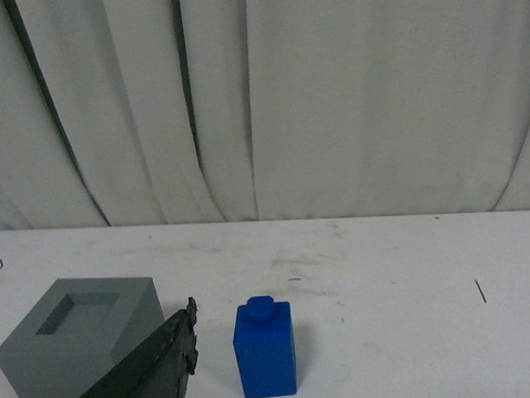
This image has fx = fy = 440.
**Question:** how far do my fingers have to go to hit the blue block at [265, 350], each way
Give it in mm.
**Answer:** left 52 millimeters, down 200 millimeters and forward 171 millimeters

